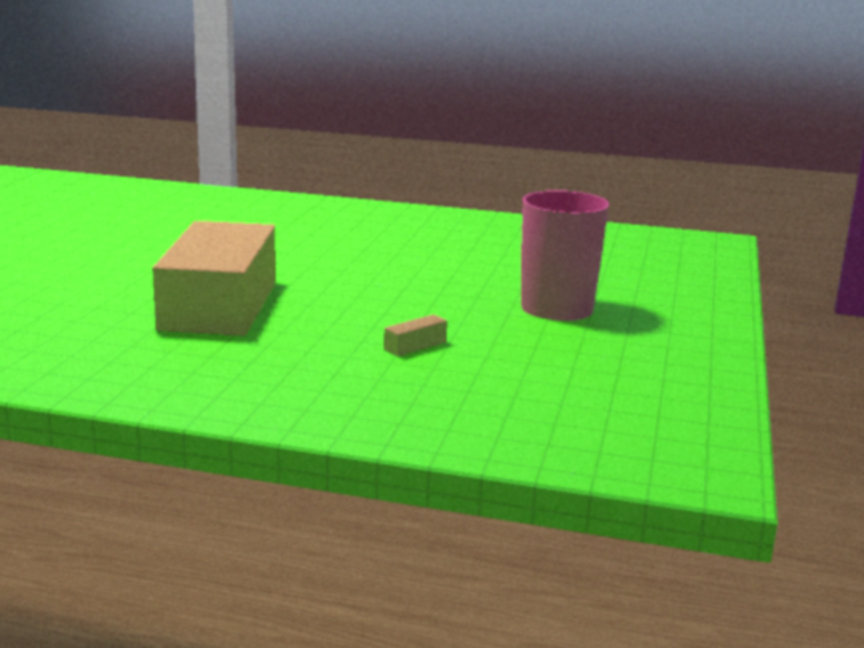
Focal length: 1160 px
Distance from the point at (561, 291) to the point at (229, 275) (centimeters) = 27.5
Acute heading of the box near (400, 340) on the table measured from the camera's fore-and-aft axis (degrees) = 48
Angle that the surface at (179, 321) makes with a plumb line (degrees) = 0
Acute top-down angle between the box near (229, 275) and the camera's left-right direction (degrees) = 87
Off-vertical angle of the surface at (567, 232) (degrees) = 1
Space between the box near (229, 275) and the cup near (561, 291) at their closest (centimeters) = 21.7
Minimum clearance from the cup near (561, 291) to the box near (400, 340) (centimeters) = 9.9
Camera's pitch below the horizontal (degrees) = 21
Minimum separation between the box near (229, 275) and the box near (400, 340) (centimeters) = 11.3
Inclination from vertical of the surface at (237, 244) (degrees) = 90
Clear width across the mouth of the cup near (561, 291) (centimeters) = 6.8
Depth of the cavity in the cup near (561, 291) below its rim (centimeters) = 9.3
